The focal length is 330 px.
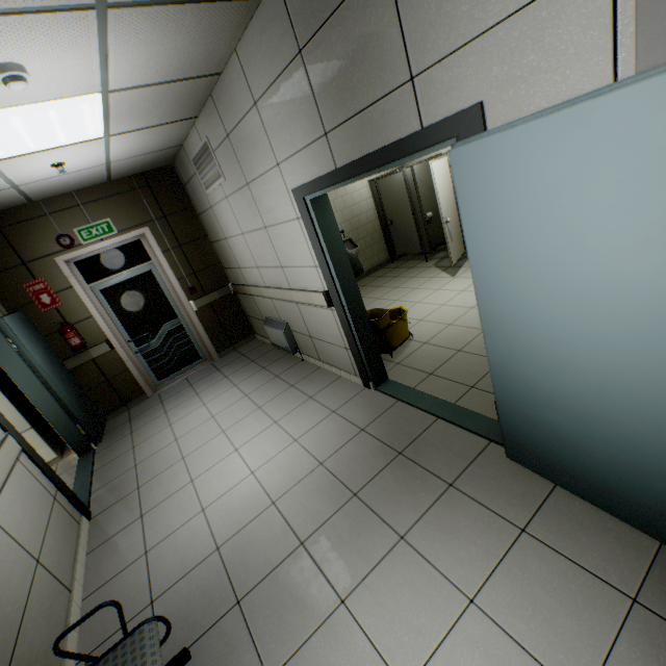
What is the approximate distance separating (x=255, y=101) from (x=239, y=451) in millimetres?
3297

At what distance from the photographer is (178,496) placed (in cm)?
321

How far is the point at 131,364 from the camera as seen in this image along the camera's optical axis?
553 cm

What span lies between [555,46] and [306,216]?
209 cm

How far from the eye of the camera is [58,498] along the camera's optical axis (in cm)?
309

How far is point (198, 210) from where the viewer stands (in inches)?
222

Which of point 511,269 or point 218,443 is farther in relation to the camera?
point 218,443

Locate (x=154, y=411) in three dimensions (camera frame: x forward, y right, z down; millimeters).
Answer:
(5172, -2772, 1220)

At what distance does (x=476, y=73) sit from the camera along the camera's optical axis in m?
1.43

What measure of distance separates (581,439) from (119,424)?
231 inches

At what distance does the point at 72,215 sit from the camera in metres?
4.85

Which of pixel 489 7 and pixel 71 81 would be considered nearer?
pixel 489 7

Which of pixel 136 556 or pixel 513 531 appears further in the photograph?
pixel 136 556

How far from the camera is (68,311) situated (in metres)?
4.99

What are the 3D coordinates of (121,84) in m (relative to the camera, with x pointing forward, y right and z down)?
(2.52, -1.60, -1.88)

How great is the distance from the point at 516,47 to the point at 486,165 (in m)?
0.41

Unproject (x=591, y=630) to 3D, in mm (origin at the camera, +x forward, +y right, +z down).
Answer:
(1479, 1148, 1319)

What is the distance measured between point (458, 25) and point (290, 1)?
1224 mm

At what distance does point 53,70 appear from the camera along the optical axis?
6.79ft

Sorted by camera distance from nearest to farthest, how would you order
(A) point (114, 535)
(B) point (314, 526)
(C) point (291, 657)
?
(C) point (291, 657) < (B) point (314, 526) < (A) point (114, 535)

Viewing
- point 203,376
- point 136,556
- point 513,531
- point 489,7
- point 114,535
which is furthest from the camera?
point 203,376

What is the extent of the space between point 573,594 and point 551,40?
2.38 m

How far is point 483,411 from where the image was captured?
9.34 ft
